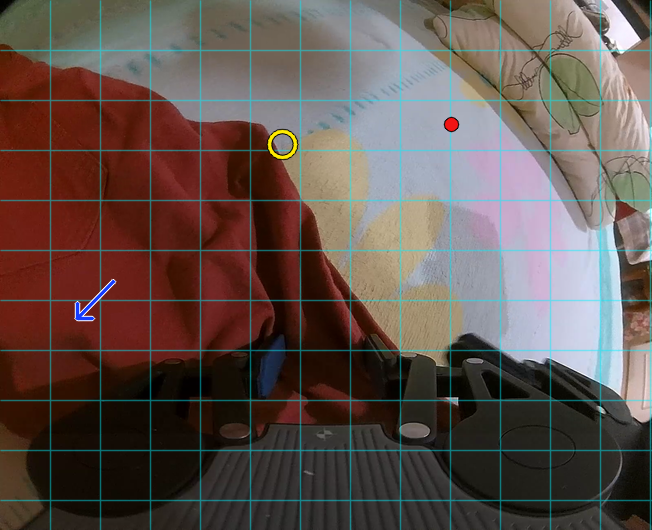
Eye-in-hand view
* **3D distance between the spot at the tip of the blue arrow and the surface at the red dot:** 399 mm.
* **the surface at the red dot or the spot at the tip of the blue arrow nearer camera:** The spot at the tip of the blue arrow.
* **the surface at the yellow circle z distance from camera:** 203 mm.
